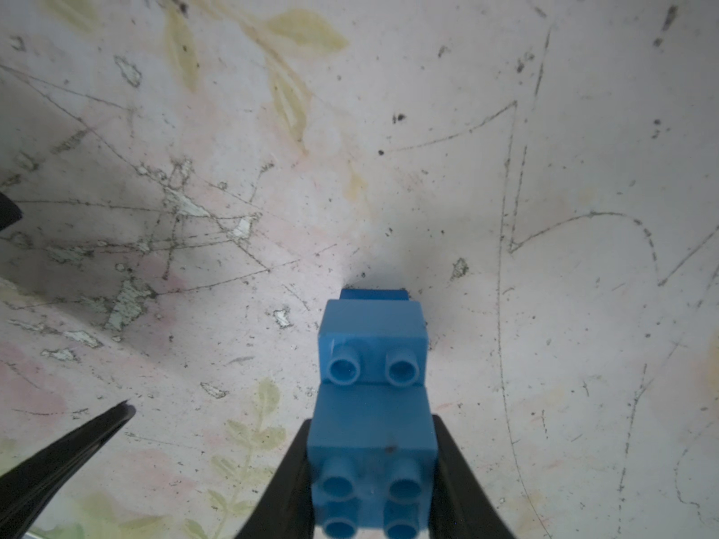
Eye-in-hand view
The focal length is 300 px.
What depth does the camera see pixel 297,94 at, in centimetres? 11.6 cm.
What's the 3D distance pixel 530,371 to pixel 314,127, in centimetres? 15.2 cm.
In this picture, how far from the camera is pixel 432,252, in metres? 0.136 m.
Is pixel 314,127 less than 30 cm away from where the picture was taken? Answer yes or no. Yes.
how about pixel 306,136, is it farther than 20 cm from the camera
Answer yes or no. No.
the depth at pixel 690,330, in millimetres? 143 mm.
